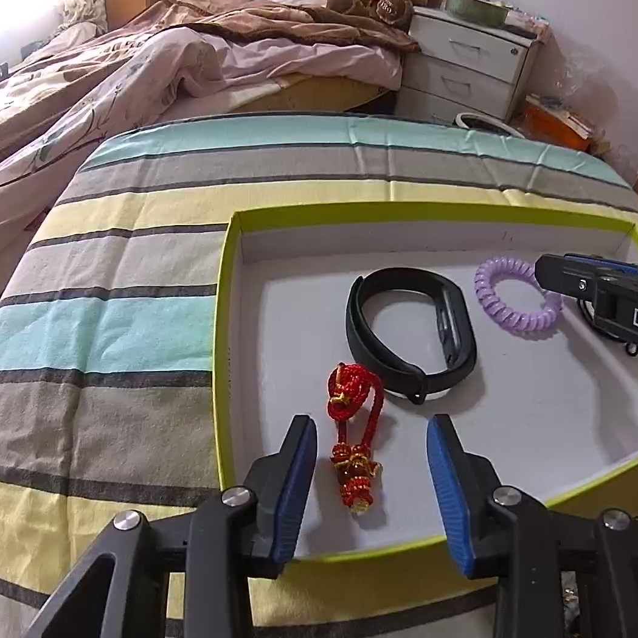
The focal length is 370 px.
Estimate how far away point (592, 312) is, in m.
0.200
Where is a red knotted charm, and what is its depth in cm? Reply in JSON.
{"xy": [350, 381], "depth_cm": 12.9}
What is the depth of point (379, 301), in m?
0.182
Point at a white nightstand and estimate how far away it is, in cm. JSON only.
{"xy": [464, 65], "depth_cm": 95.0}
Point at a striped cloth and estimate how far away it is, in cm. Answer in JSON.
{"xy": [86, 414], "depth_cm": 12.1}
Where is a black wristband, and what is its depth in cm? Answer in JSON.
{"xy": [401, 376], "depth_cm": 14.2}
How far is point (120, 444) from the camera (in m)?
0.119
